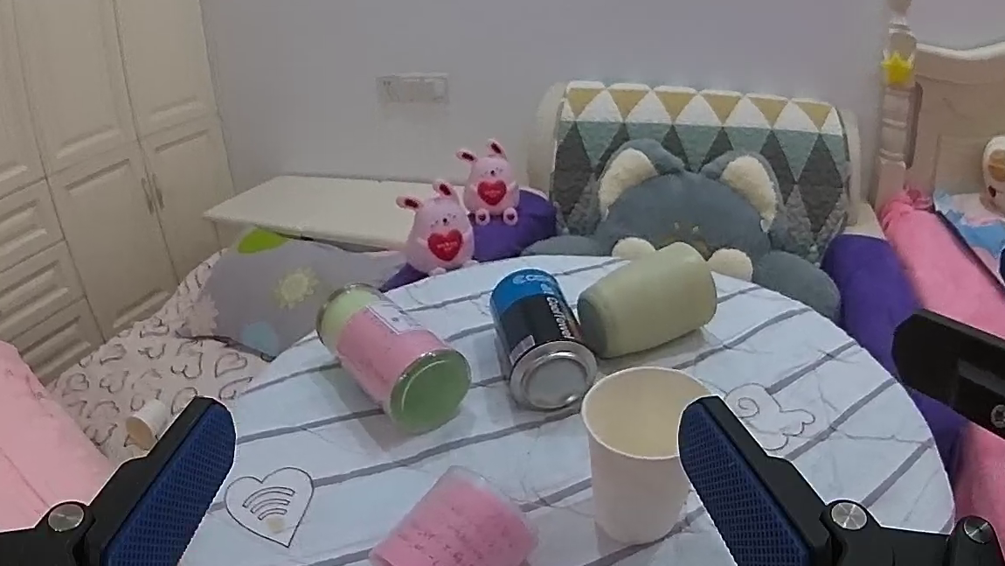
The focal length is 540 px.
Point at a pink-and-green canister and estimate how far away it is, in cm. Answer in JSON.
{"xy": [391, 353], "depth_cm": 36.4}
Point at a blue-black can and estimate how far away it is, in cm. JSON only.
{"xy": [538, 340], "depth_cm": 36.8}
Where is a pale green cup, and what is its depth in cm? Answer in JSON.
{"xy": [643, 301], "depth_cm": 40.9}
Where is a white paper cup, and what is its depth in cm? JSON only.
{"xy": [639, 458], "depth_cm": 22.6}
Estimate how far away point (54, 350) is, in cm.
145.1
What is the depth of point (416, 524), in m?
0.240
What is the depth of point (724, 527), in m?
0.083
